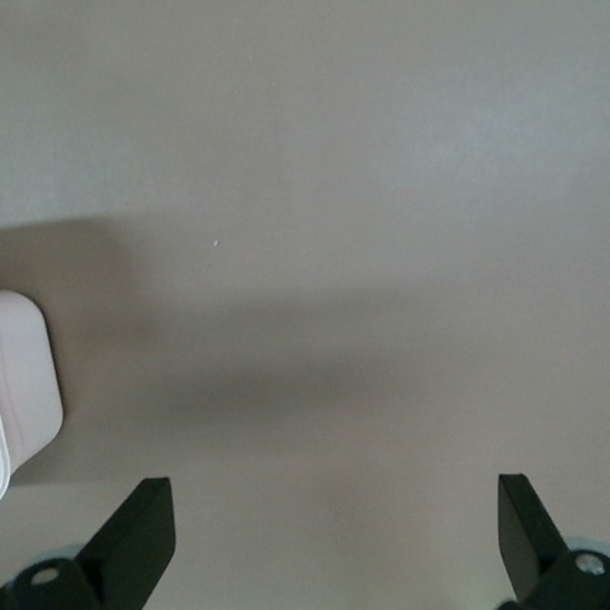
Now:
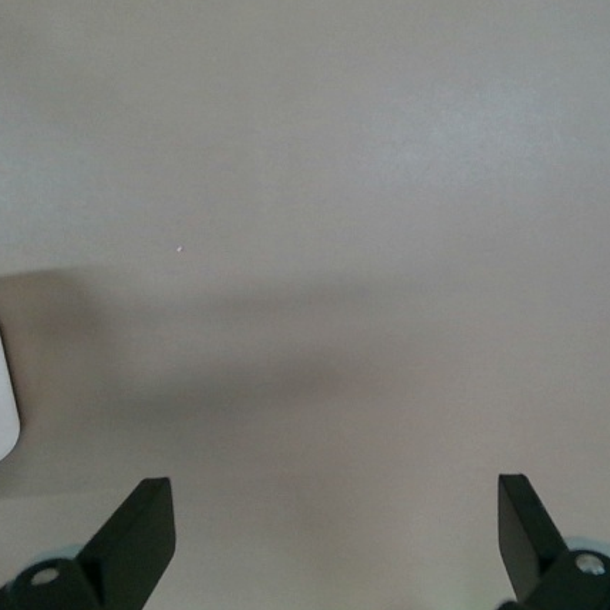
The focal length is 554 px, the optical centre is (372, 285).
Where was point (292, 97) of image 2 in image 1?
[326, 95]
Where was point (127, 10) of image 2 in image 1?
[168, 13]
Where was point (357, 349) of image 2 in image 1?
[387, 344]
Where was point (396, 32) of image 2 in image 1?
[429, 29]
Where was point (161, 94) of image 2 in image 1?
[200, 94]
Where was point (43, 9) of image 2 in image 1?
[89, 14]
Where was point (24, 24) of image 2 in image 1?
[72, 29]
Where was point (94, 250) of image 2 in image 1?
[135, 244]
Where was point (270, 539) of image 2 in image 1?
[300, 530]
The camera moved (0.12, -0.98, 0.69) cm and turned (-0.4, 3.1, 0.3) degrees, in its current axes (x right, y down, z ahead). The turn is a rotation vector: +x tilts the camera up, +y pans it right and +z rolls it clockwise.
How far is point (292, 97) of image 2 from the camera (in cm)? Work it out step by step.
Match in image 1: (326, 95)
Lens distortion: small
With the camera's turn undone = (326, 95) rotated by (0.4, -3.1, -0.3) degrees = (294, 90)
Shift in y = 90 - 97 = -7 px, too small to triangulate
Depth by eye ≈ 58.4 cm
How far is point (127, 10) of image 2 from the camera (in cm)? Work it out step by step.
Match in image 1: (168, 13)
Lens distortion: small
With the camera's turn undone = (168, 13) rotated by (0.4, -3.1, -0.3) degrees = (131, 3)
Shift in y = 3 - 10 = -7 px, too small to triangulate
Depth by eye ≈ 57.5 cm
